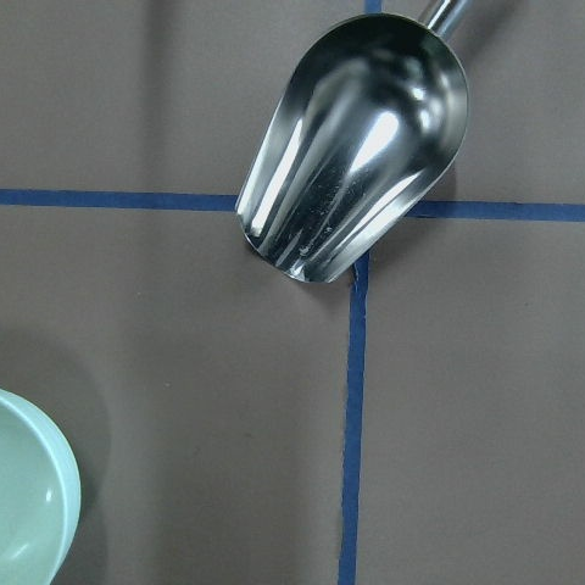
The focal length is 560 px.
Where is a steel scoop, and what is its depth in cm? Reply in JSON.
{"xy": [352, 146], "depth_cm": 31.1}
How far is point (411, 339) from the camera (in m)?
0.329
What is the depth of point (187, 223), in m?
0.342
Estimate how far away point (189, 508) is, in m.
0.338
